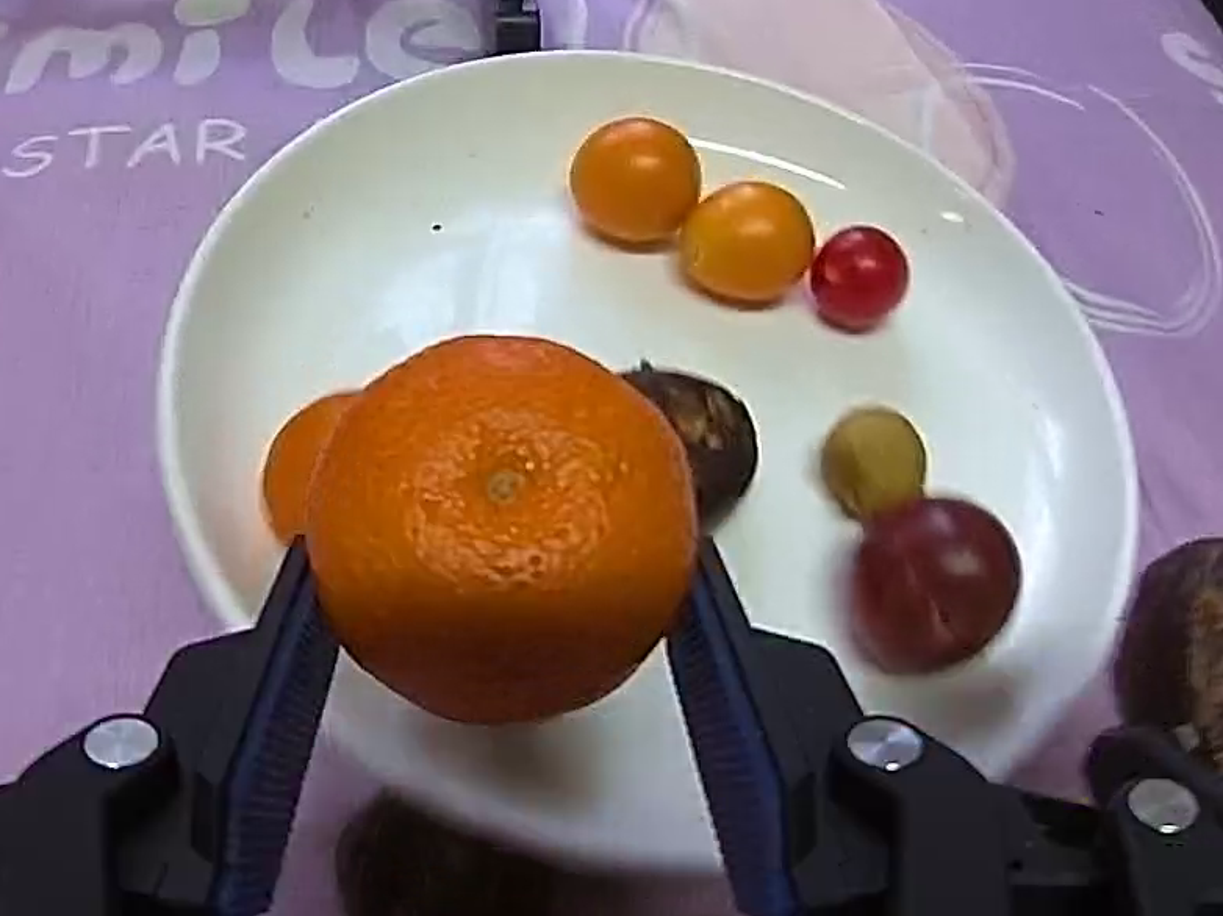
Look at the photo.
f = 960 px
(1) I'd like to know the width of the orange at pixel (499, 527).
Solution: roughly 4.2 centimeters
(2) Let me know the depth of the red tomato at pixel (856, 280).
Solution: roughly 26.4 centimeters
(3) How far apart, point to point, are the red tomato at pixel (856, 280) and the orange at pixel (499, 527)?
Solution: roughly 20.1 centimeters
(4) Determine whether the white plate at pixel (413, 218) or the orange at pixel (499, 527) is closer to the camera.
Solution: the orange
